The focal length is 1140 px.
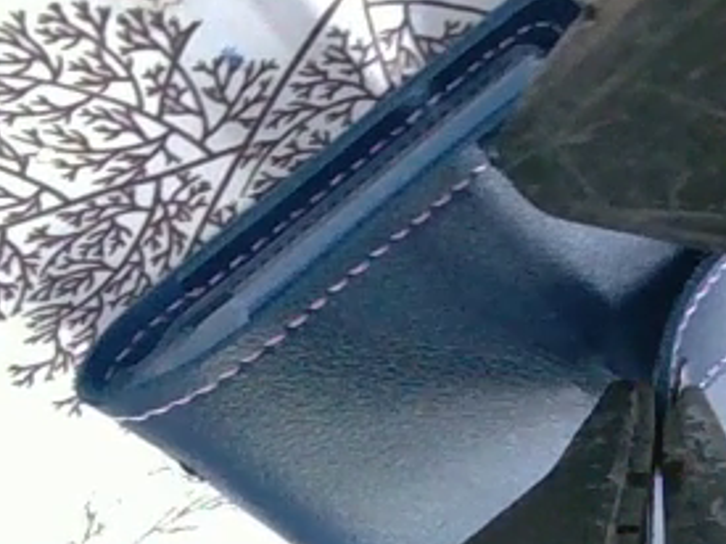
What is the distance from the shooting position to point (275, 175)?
141 mm

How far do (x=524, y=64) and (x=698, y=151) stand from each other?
0.098ft

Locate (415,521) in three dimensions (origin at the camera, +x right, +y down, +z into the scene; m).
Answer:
(0.007, 0.033, 0.154)

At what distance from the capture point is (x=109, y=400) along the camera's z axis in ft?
0.46

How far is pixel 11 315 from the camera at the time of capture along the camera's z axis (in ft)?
0.47

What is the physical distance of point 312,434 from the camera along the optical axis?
144 millimetres

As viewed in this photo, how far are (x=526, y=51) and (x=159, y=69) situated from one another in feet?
0.13

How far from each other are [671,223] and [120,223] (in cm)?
6.3

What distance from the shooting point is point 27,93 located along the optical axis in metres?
0.13

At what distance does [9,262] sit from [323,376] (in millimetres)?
36

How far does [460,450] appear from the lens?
151 mm

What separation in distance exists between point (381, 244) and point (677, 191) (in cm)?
3.8

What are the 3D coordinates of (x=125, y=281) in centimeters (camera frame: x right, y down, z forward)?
(-2.6, 0.1, 14.4)

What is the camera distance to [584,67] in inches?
4.07

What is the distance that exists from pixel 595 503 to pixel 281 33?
6.4 cm

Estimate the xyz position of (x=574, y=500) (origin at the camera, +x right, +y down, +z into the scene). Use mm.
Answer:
(19, 20, 99)

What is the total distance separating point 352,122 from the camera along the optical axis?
140 mm

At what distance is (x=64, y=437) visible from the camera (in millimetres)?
154
